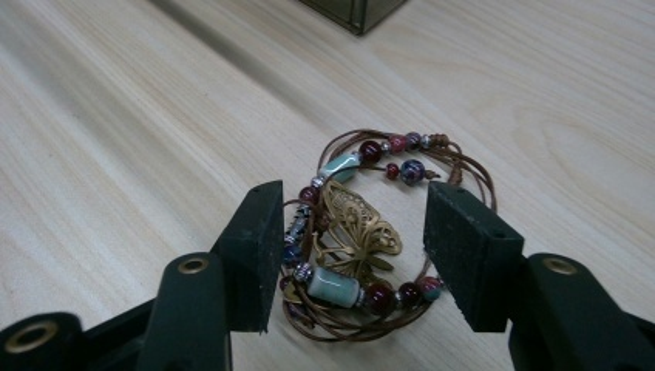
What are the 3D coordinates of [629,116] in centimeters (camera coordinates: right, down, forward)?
(14.2, -3.2, 15.6)

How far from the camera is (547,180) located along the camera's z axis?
14.1cm

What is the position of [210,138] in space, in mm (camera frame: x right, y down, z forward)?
(-51, -21, 149)

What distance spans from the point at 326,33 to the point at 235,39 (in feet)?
0.158

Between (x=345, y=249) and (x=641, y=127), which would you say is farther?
(x=641, y=127)

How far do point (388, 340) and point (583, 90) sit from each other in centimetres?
15.2

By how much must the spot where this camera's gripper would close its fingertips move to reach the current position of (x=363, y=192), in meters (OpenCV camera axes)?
(0.006, -0.004, 0.025)

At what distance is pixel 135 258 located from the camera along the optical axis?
0.125 meters

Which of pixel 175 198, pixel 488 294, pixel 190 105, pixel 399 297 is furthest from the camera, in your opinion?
pixel 190 105

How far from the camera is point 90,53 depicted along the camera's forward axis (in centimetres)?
17.1

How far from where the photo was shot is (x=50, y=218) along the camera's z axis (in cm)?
13.1

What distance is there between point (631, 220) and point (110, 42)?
0.836 ft

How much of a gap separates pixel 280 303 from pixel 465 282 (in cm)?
6.6

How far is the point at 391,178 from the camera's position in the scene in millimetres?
138

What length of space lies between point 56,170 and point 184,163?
54 mm

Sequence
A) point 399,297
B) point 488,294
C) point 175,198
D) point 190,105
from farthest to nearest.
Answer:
1. point 190,105
2. point 175,198
3. point 399,297
4. point 488,294

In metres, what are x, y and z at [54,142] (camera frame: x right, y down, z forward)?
(-0.120, -0.019, 0.147)

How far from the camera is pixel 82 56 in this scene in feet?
0.558

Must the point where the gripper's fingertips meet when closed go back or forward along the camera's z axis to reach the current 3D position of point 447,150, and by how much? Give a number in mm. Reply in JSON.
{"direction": "forward", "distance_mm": 29}

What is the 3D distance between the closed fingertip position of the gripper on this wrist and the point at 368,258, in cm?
2.3

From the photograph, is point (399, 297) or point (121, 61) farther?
point (121, 61)

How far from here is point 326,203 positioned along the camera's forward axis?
125mm

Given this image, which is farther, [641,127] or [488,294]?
[641,127]

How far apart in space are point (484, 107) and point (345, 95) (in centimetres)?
6.6

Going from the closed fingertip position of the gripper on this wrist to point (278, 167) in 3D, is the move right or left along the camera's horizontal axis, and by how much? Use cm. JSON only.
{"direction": "left", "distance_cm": 2.9}

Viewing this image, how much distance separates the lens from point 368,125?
152 mm

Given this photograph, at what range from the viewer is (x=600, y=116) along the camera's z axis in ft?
0.512
